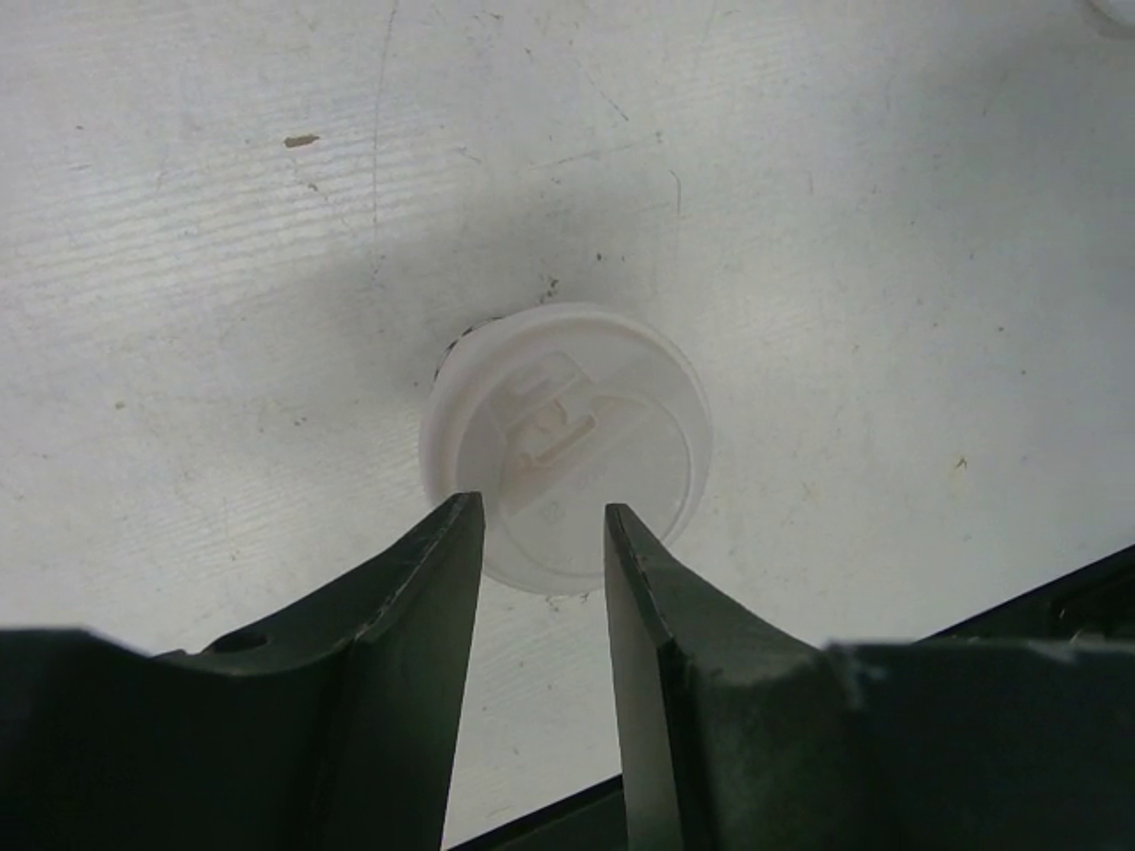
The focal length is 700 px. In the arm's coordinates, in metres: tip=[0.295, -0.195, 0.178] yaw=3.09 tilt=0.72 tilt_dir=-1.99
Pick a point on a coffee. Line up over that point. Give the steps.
Coffee: at (568, 417)
Where the gripper would land: (501, 464)
Offset right in the image ~ 0.018 m
Offset up in the image ~ 0.012 m
Image right, in the arm's axes = (cos(yaw), sin(yaw)) = (cos(3.09), sin(3.09)) = (-0.999, 0.052)
Image up, in the arm's axes = (-sin(yaw), cos(yaw)) = (-0.052, -0.999)
Move = offset right * image right + offset up * image up = 0.018 * (-0.999, 0.052) + 0.012 * (-0.052, -0.999) = (-0.019, -0.011) m
Goal = tip + move = (0.295, -0.195) + (-0.019, -0.011) = (0.276, -0.206) m
Length of the move = sqrt((-0.019)**2 + (-0.011)**2) = 0.022 m
Lined up to begin with (within 0.02 m)? 0.022 >= 0.02, so no
